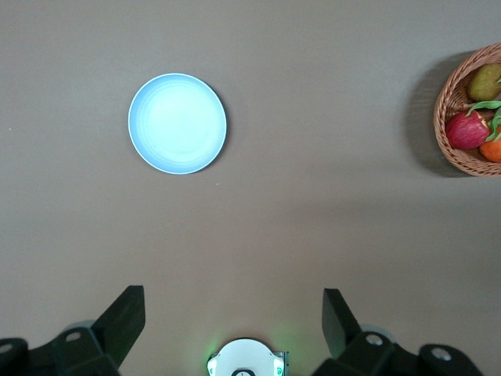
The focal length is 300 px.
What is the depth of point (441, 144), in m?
0.578
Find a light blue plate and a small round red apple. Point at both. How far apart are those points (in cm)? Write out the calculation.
Light blue plate: pixel (176, 113), depth: about 62.3 cm
Small round red apple: pixel (466, 132), depth: about 55.1 cm
Offset in the image plane: about 55.2 cm
Depth offset = 62.3 - 55.1 = 7.2 cm
Total distance = sqrt(offset in the image plane^2 + depth offset^2) = sqrt(55.2^2 + 7.2^2) = 55.7 cm
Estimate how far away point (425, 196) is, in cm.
65.7
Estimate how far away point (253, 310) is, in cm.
72.7
